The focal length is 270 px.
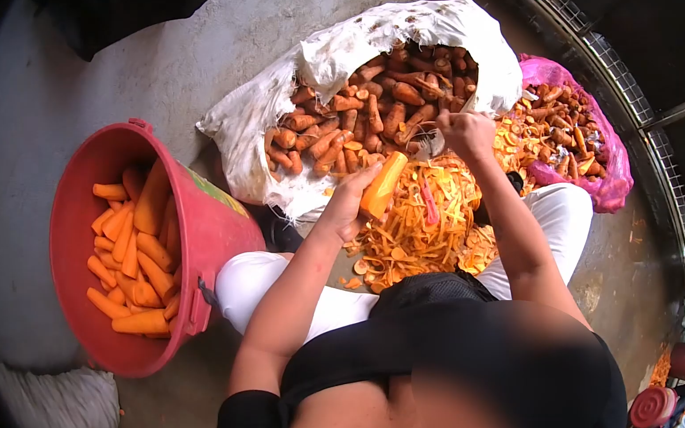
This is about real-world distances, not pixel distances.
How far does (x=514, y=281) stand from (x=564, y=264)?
167mm

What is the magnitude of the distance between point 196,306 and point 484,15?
1133 millimetres

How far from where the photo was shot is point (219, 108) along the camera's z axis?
0.73m

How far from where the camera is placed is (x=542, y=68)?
2.548 ft

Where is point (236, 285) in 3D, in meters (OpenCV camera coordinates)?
(-0.163, 0.107, 0.380)

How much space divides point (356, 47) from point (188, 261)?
712 millimetres

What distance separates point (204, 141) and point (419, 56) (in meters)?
0.79

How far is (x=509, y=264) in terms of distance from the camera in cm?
35.0

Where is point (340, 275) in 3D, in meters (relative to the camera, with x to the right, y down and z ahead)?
(-0.008, 0.199, 0.872)

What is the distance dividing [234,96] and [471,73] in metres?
0.76

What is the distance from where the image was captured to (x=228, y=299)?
0.38 m

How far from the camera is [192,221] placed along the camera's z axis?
1.162 ft

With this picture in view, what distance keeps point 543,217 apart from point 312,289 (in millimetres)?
433

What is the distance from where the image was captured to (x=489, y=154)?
390 mm

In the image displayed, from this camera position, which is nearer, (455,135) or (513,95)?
(455,135)

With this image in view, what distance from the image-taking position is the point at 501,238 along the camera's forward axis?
35.9 centimetres

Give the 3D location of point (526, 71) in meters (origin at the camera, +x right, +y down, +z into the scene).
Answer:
(0.736, -0.589, 0.804)

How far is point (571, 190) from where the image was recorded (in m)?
0.39

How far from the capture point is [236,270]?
400 mm
